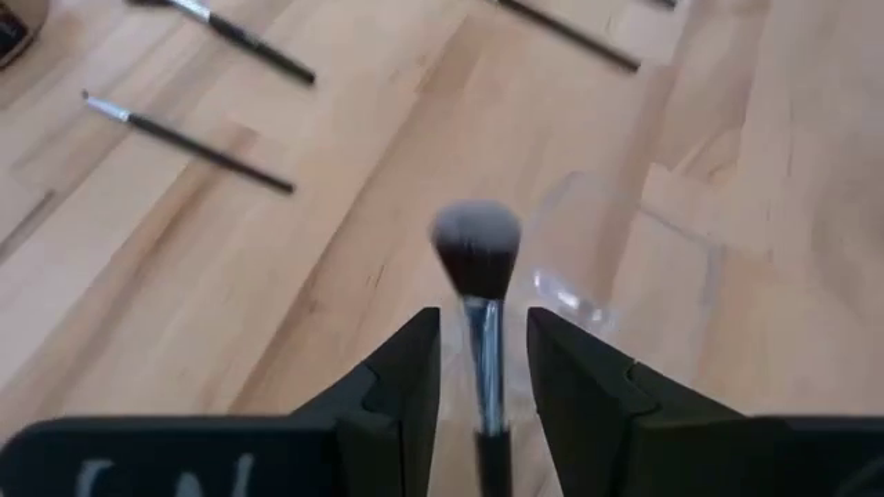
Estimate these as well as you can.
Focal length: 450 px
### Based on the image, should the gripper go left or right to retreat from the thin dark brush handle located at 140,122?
right

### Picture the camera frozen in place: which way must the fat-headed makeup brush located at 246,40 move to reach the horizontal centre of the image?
right

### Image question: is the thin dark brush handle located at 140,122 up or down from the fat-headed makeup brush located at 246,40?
down

